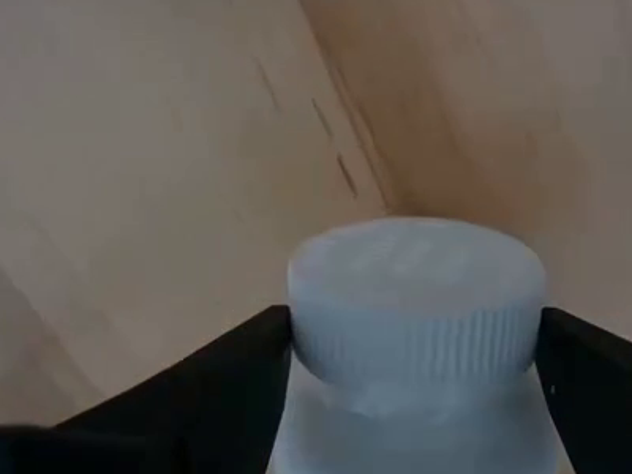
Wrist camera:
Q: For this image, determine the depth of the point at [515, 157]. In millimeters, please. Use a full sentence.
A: From the viewpoint of this photo, the point at [515, 157] is 124 millimeters away.
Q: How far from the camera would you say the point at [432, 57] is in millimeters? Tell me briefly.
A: The point at [432, 57] sits 119 millimeters from the camera.
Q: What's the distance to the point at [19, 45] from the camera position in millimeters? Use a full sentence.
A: Seen from the camera, the point at [19, 45] lies at a depth of 133 millimeters.
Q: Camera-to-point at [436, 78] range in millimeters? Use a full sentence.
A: The distance between the camera and the point at [436, 78] comes out to 121 millimeters.
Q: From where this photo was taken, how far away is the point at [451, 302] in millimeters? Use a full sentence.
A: From where the picture was taken, the point at [451, 302] is about 87 millimeters away.
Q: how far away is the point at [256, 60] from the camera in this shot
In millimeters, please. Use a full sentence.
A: In camera coordinates, the point at [256, 60] has a depth of 126 millimeters.
